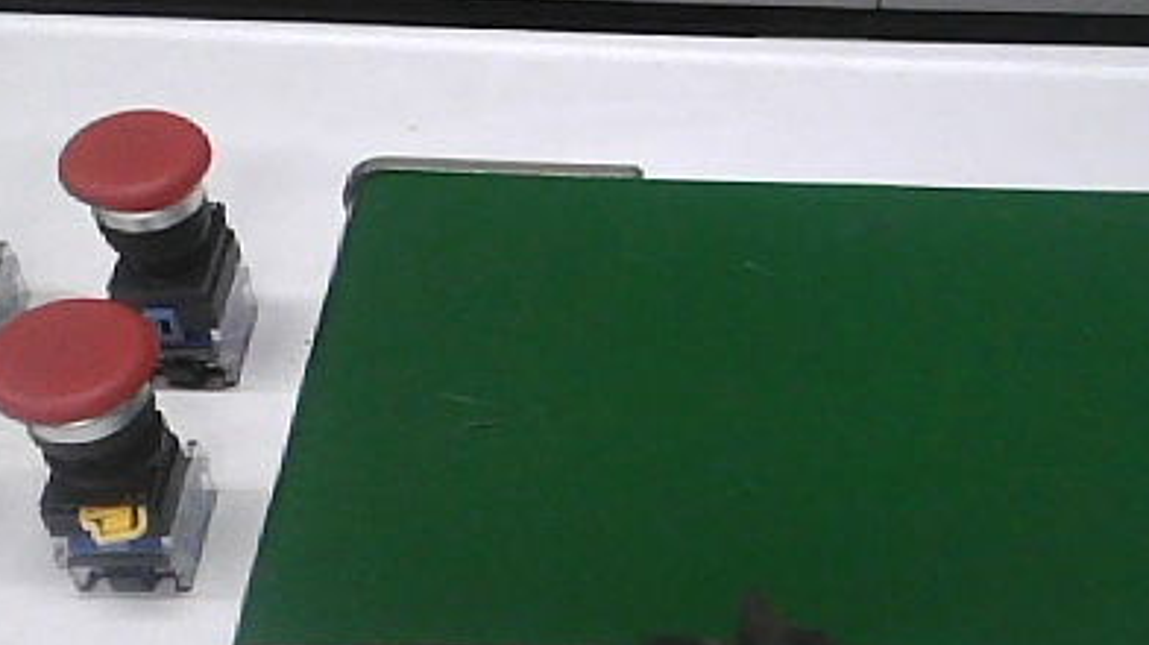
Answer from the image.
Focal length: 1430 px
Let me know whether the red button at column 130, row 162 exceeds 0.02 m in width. Yes
